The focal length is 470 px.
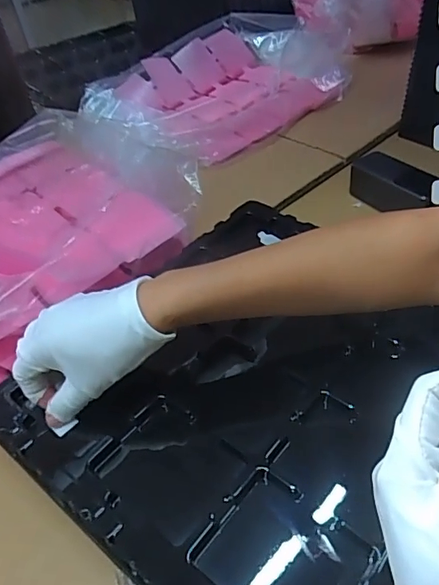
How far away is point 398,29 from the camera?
36.71 inches

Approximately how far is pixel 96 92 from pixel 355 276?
2.215ft

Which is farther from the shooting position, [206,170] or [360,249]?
[206,170]

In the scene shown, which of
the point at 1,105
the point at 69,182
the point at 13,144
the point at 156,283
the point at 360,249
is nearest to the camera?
the point at 360,249

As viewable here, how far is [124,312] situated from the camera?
35.6 centimetres

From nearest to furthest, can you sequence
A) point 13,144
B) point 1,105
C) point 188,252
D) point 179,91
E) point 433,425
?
point 433,425
point 188,252
point 13,144
point 1,105
point 179,91

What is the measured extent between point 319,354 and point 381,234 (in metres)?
0.176

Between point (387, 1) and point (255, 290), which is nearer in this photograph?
point (255, 290)

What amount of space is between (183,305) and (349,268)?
126 mm

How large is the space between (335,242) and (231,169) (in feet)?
1.423

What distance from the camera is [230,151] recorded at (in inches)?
28.36

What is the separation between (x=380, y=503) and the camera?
0.207m

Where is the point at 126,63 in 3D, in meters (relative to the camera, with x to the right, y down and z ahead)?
(-0.195, -0.493, 1.047)

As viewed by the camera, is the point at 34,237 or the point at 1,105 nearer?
the point at 34,237

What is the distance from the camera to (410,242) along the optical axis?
0.336 metres

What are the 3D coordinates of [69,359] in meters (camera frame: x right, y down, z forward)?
(-0.111, 0.051, 0.361)

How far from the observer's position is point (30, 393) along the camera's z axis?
39.9cm

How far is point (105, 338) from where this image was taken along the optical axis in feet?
1.163

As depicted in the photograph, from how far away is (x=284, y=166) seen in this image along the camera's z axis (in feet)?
2.496

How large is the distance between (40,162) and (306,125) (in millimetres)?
426

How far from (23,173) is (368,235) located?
482 millimetres

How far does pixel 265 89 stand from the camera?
0.878m

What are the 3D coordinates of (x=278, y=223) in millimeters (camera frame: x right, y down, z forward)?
(72, -82, 561)
